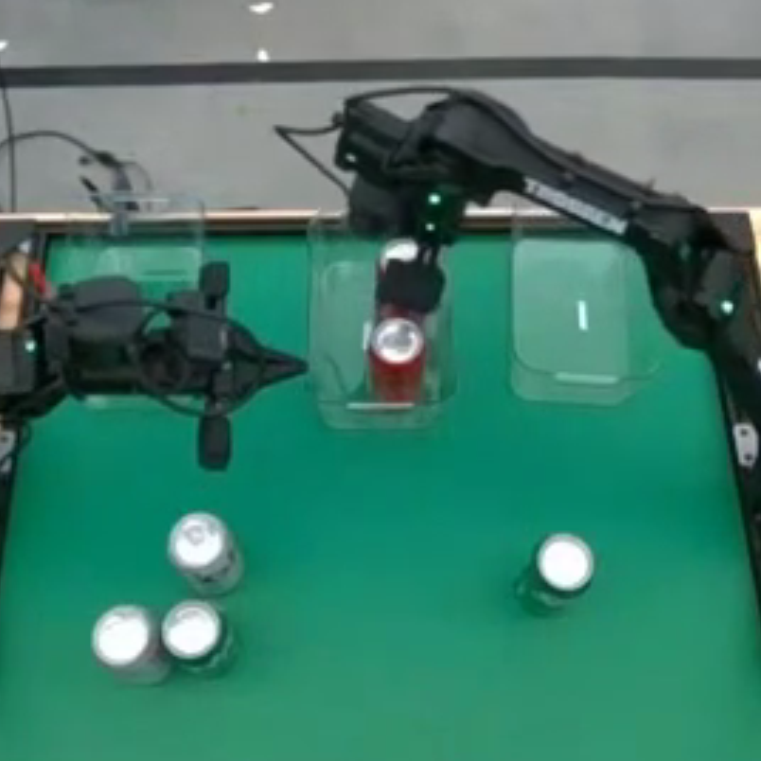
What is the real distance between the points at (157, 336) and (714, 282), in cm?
48.4
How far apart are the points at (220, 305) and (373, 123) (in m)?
0.219
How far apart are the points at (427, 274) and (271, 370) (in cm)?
19.0
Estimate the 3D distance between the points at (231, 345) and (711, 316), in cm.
42.0
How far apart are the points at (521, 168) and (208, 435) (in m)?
0.347
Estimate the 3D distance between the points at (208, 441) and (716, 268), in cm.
46.1
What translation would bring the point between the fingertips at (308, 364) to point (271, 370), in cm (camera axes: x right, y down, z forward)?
-3.3, 0.5, -2.1
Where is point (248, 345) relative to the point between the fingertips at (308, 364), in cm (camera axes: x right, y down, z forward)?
-5.3, -1.8, -2.6
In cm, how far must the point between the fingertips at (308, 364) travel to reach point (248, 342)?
6.2
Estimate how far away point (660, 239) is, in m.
0.725
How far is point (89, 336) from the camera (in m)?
0.715
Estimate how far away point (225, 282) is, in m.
0.831
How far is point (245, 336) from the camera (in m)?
0.825
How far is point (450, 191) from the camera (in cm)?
80.6
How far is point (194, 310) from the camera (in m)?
0.760
